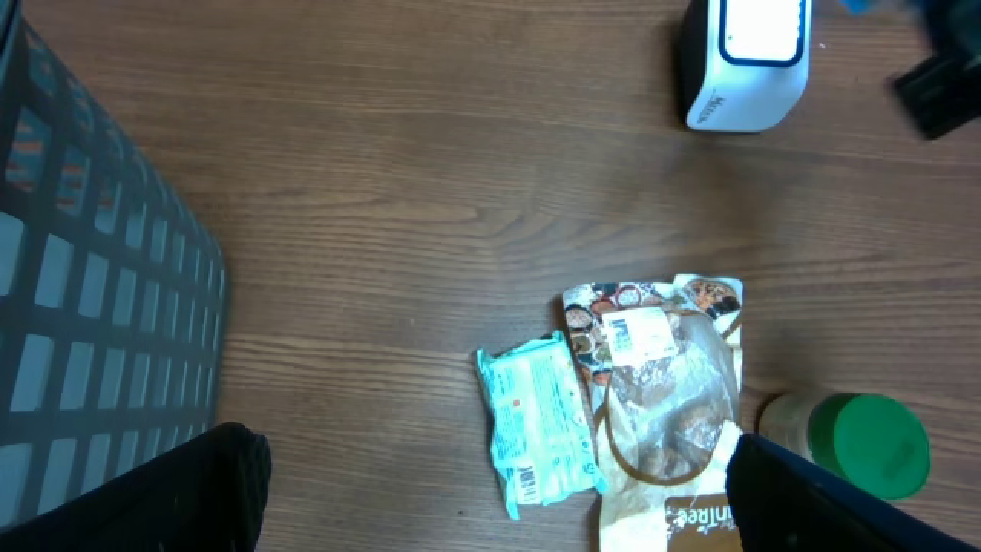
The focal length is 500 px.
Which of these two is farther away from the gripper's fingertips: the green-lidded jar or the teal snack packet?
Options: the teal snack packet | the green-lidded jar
the green-lidded jar
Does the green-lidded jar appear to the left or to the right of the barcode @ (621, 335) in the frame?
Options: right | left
right
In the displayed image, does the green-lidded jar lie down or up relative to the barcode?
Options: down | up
down
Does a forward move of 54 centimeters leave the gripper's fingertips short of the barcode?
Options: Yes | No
No
